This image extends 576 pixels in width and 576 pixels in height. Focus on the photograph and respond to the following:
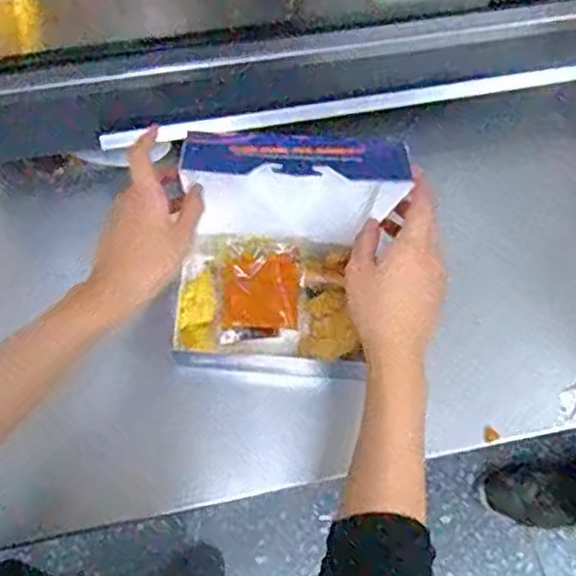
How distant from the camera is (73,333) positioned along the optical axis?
0.479 metres

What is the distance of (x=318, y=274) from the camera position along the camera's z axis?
61.5 centimetres

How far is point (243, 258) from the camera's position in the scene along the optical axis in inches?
24.08

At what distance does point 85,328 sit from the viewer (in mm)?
481

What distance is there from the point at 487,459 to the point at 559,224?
0.687 metres

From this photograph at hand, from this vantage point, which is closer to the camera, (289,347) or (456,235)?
(289,347)

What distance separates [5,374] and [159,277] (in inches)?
4.75

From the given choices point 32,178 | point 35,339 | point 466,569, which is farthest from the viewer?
point 466,569

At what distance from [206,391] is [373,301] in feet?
0.733

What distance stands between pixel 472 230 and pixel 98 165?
1.451ft

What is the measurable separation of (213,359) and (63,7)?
1.287ft

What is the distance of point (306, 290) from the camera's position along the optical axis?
0.614m

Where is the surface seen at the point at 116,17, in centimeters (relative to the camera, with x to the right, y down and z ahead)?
(-18.1, -28.6, 71.6)

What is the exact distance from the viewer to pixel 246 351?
0.612 m

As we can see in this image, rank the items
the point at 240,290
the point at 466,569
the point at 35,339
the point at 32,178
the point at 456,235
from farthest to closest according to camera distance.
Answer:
the point at 466,569, the point at 456,235, the point at 32,178, the point at 240,290, the point at 35,339

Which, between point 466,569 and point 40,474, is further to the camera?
point 466,569

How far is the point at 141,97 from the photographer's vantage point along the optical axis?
57.8cm

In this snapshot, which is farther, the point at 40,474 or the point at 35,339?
the point at 40,474

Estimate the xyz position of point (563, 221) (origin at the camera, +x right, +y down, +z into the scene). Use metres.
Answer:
(0.319, -0.079, 0.843)

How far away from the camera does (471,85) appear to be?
0.681 metres

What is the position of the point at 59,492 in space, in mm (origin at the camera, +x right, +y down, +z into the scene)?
(-207, 185, 640)

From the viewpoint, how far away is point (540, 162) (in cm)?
78.2

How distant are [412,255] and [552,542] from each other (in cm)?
107.5
